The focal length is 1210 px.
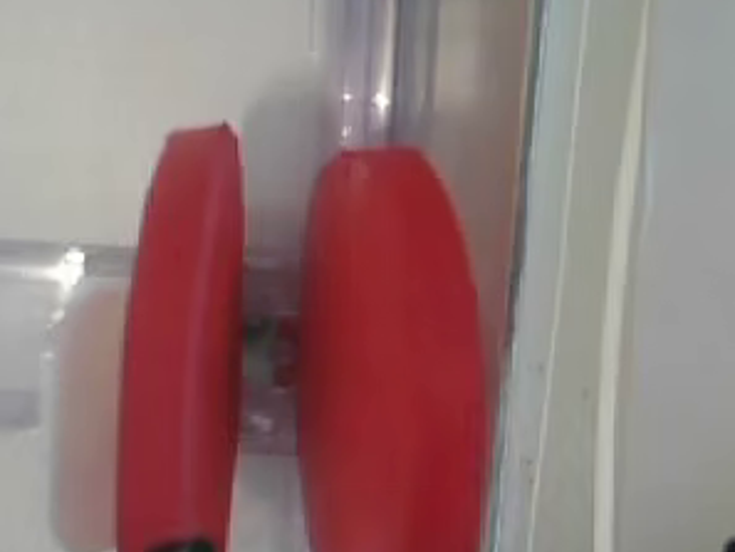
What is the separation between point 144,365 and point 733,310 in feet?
0.410

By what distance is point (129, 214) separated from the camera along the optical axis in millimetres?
223

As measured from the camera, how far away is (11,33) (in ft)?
0.714

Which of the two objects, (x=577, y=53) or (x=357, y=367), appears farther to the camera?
(x=577, y=53)

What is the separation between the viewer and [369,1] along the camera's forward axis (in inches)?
8.48

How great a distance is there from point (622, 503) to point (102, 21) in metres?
0.131

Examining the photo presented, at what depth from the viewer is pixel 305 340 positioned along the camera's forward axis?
210 mm

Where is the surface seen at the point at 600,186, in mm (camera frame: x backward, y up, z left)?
(-221, 16, -43)

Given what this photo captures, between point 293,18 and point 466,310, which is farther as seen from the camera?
point 293,18

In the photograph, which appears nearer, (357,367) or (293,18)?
(357,367)

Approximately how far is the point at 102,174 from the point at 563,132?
8.3 cm

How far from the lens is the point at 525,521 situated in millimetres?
234

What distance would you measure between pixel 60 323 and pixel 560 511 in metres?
0.101

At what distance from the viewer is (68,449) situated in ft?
0.764

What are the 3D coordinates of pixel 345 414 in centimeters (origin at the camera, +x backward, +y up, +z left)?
(-16.8, -1.9, 0.3)

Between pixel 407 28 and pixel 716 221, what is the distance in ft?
0.220

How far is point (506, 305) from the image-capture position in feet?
0.739

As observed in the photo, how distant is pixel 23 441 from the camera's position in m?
0.232

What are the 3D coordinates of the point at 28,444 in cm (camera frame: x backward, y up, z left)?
(-23.2, -3.1, 6.3)

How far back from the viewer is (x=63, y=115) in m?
0.220

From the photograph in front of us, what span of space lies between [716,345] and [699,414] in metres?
0.014
